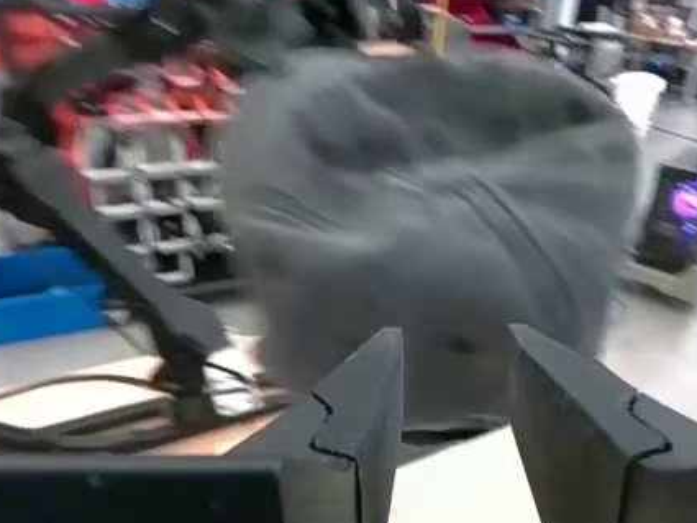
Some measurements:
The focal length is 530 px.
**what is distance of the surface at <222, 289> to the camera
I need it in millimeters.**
Close to 2354 mm.

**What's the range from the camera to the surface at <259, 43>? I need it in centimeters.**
38.3 cm, roughly.

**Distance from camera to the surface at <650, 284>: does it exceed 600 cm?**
No

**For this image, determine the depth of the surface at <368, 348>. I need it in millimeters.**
About 92 mm from the camera.

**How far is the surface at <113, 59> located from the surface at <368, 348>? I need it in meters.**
Estimated: 0.503 m.

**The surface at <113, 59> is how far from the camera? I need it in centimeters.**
Estimated at 50.0 cm.

